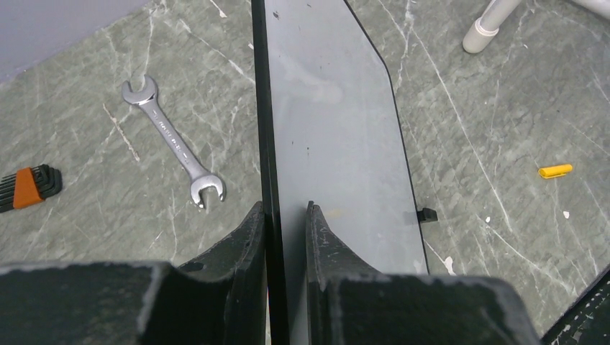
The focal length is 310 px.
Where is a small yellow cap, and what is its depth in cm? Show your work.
Position in the image: (552, 172)
Endpoints: (539, 174), (572, 169)
Apparent size = sqrt((572 - 539)^2 + (174 - 169)^2) = 33 px
True size: about 4.4 cm
Depth = focal length * true size / apparent size = 310 * 4.4 / 33 = 41.3 cm
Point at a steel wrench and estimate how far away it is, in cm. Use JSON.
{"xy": [142, 98], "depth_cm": 43.1}
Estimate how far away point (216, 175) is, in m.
0.407
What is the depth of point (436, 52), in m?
0.472
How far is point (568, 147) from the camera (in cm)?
43.1
